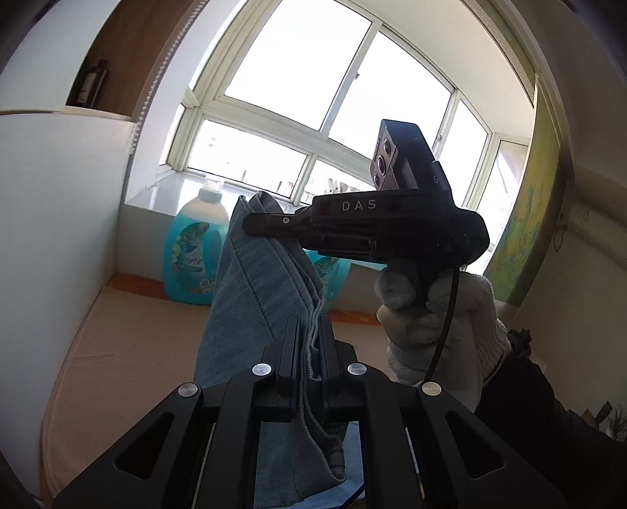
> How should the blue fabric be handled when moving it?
Grip it firmly by its folded edges and lift it slowly so that it doesn't slip or snag.
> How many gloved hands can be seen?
There is one gloved hand in view.
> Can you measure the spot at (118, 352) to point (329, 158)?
roughly 131.1 cm
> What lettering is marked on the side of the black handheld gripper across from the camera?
The white letters "DAS"
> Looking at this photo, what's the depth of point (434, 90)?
roughly 123.4 cm
